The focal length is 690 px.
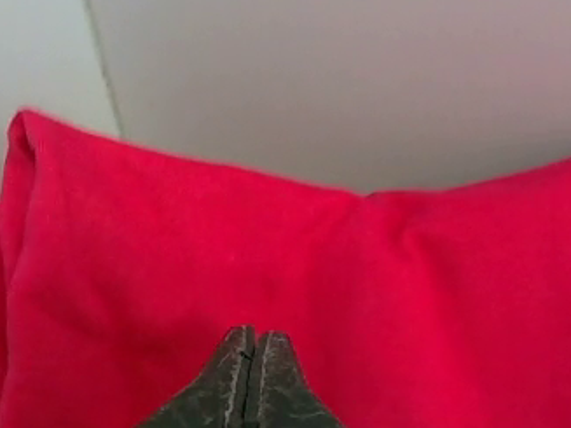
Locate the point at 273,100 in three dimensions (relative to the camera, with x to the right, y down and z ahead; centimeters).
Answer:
(-0.4, -3.7, 23.3)

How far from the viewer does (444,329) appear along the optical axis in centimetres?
17.4

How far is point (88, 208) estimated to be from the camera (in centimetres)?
16.6

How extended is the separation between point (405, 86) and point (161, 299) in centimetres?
10.3

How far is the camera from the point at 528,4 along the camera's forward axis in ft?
0.617

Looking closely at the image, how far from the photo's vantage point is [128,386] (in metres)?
0.159

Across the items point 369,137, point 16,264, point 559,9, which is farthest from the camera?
point 369,137

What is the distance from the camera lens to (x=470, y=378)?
168 mm

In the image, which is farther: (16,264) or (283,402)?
(16,264)

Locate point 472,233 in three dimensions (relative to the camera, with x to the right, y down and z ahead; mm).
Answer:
(51, 5, 187)

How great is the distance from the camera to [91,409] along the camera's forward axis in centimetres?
15.2

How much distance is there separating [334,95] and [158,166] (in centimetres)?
7.1

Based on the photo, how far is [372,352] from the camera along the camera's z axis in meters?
0.169

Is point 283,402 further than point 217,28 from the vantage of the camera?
No

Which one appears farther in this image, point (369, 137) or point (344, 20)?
point (369, 137)

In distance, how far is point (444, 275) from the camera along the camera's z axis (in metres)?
0.182

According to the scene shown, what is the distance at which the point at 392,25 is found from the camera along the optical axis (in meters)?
0.203

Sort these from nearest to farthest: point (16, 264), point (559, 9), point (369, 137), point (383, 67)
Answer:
point (16, 264)
point (559, 9)
point (383, 67)
point (369, 137)

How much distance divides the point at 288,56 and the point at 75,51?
6.9 cm

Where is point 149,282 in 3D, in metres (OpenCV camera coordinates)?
(-0.033, 0.017, 0.167)

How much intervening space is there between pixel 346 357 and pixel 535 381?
0.154 feet

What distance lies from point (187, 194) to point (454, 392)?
0.084 metres

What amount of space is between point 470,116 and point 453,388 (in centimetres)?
9.1
